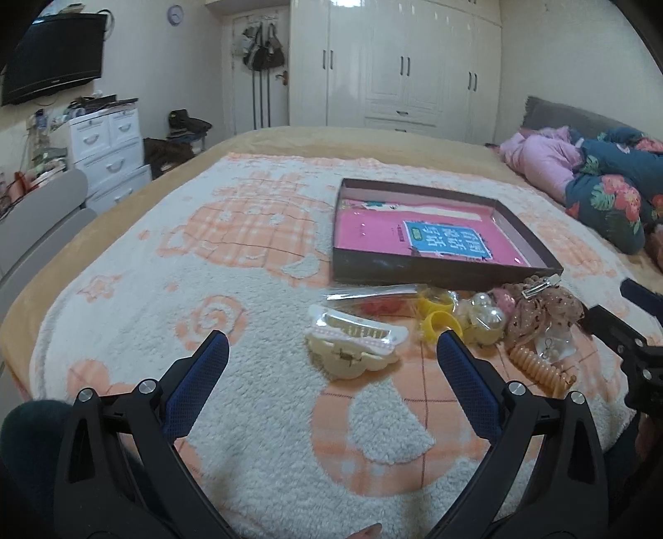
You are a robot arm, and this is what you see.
(1) The brown dotted scrunchie and point (164, 133): which of them is farther from the lens? Answer in a sentence.
Solution: That would be point (164, 133).
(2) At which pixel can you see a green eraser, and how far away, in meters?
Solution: I don't see a green eraser.
(3) Looking from the camera, how much further away is point (136, 330) than point (446, 468)? A rough figure will do. Tell me briefly.
Solution: Around 0.07 m deeper.
